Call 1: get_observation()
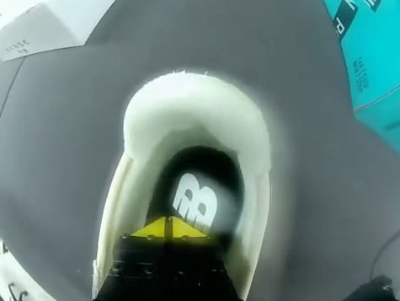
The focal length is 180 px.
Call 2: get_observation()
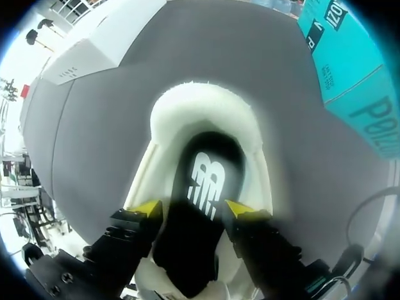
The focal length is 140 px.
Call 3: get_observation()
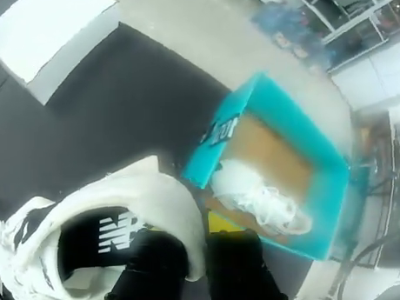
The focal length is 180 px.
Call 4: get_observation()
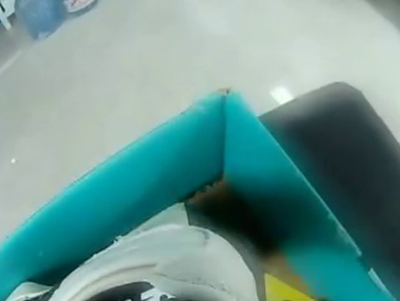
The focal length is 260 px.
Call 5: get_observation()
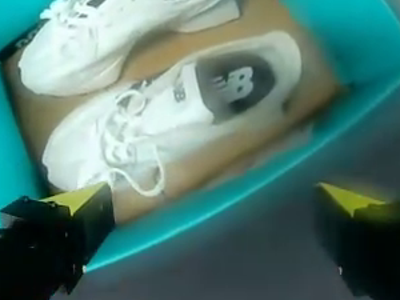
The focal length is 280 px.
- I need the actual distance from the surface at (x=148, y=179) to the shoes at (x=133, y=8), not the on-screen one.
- 16.0cm
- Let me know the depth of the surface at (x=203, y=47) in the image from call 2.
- 17.2cm
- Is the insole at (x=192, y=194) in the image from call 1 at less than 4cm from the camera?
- No
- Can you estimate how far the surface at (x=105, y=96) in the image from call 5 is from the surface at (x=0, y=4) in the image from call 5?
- 16.8cm
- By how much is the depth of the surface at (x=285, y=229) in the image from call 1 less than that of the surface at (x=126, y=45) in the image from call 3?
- 25.4cm
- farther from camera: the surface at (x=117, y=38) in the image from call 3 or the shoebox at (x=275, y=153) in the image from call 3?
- The shoebox at (x=275, y=153) in the image from call 3
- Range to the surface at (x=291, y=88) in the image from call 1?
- 16.3cm
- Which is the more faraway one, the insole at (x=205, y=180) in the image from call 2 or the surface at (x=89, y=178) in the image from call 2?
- The surface at (x=89, y=178) in the image from call 2
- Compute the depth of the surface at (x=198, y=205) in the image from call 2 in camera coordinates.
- 11.7cm
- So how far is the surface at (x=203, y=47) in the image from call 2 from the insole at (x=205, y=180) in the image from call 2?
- 19.8cm
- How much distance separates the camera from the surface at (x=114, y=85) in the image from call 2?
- 18.7cm
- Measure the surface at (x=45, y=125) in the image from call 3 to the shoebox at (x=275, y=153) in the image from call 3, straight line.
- 60.5cm
